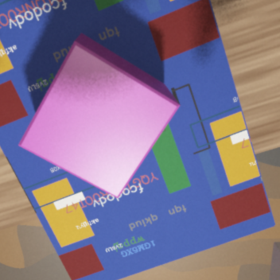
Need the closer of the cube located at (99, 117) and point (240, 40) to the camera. The cube located at (99, 117)
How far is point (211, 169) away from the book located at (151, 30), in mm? 99 mm
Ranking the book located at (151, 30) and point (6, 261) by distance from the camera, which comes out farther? Point (6, 261)
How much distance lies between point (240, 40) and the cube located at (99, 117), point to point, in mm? 122 mm
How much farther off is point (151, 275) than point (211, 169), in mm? 46 mm
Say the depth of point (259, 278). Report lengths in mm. 332 mm
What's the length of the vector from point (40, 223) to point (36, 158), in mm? 63 mm
